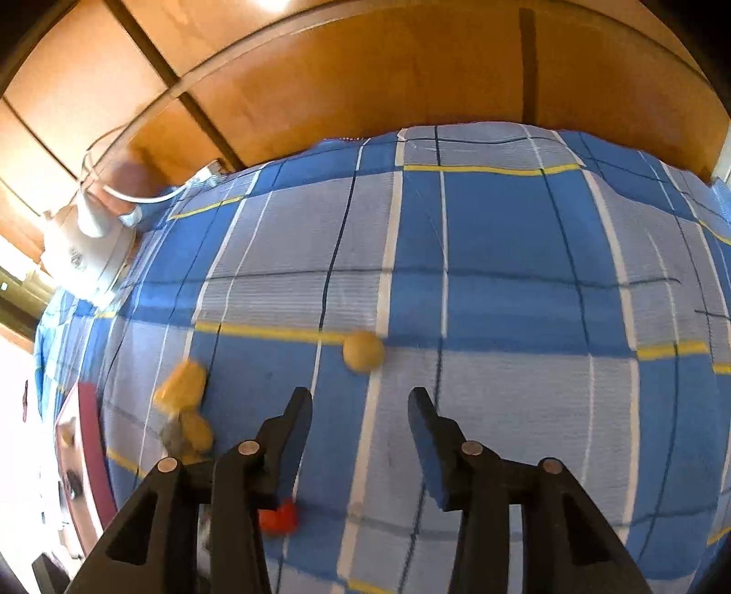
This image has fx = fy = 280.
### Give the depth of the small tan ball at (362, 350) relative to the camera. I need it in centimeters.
15.6 cm

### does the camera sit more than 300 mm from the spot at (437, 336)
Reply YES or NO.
NO

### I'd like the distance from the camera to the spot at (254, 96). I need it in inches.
9.1 in

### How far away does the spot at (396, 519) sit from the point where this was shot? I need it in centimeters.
12.5 cm

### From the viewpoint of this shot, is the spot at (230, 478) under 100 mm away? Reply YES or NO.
YES

